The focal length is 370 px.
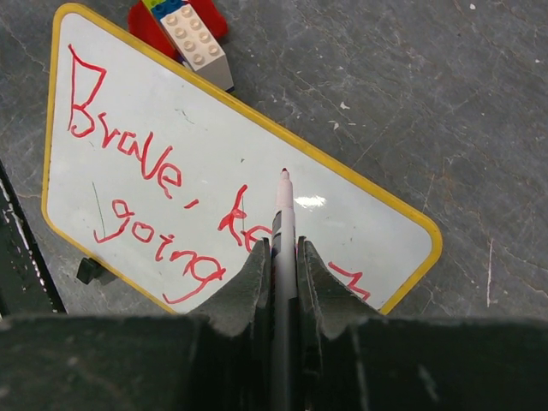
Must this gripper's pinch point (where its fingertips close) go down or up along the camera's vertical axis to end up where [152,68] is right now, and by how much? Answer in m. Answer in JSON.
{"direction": "up", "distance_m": 0.106}

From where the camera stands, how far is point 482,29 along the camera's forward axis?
1.373ft

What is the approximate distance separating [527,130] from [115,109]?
41.2cm

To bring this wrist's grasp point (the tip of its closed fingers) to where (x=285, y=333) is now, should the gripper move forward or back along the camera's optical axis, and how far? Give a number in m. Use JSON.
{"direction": "back", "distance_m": 0.048}

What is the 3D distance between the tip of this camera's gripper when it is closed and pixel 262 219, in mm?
110

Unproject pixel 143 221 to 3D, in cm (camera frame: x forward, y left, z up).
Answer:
(30.8, 10.6, -1.3)

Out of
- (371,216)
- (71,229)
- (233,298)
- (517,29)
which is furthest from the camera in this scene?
(517,29)

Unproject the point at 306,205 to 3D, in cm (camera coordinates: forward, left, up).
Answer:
(23.9, -2.2, 0.0)

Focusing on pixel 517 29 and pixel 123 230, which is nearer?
pixel 123 230

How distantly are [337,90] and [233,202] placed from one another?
216 mm

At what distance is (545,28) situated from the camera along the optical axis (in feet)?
1.369

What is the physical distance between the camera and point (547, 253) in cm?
36.7

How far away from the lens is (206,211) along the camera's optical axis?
0.276m

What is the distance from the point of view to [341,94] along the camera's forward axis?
40.6 centimetres

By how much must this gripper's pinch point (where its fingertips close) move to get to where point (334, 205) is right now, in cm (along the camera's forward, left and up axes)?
(8.2, -3.3, 1.7)

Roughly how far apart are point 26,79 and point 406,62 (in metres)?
0.424

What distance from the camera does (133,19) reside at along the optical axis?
1.311 ft

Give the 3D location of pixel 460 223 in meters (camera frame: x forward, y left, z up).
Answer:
(0.375, -0.194, -0.019)

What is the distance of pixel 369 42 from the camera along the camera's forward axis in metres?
0.418

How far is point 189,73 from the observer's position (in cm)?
23.7

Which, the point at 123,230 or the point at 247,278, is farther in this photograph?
the point at 123,230

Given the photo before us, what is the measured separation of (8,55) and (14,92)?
0.047 m

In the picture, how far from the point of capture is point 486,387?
0.100ft

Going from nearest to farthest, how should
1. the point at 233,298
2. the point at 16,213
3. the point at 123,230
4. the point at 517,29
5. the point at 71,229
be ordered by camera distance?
the point at 233,298, the point at 123,230, the point at 71,229, the point at 16,213, the point at 517,29

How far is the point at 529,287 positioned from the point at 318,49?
0.339m

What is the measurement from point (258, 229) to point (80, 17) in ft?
0.608

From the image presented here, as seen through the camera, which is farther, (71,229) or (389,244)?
(71,229)
